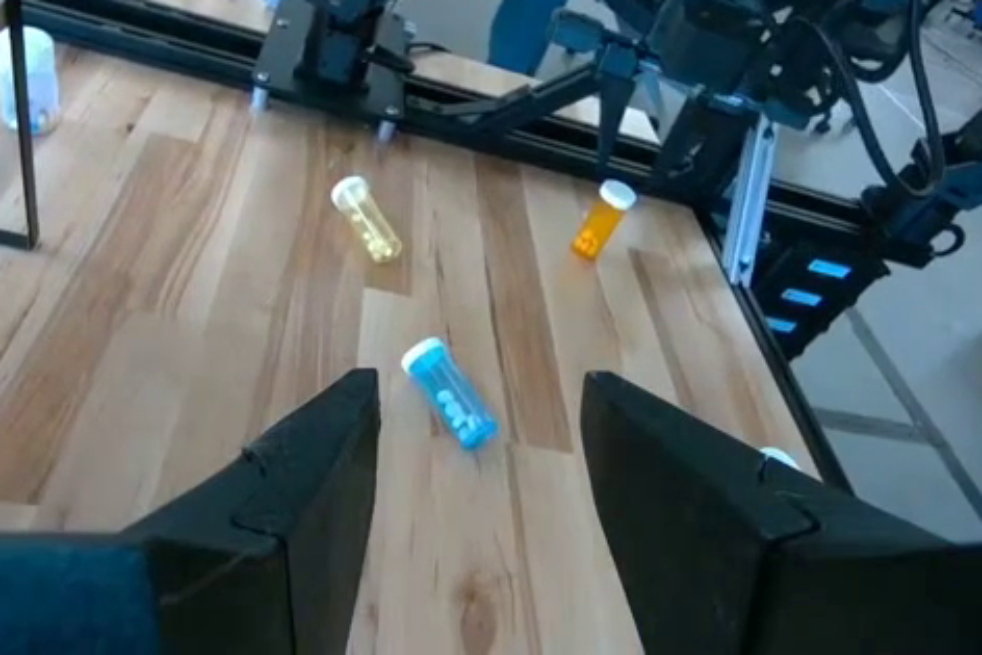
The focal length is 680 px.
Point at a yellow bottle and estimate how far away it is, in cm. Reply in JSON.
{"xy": [350, 196], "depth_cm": 47.3}
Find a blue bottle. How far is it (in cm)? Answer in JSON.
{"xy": [429, 364], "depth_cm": 38.6}
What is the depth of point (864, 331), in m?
2.344
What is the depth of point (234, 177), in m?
0.480
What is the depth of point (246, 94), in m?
0.559
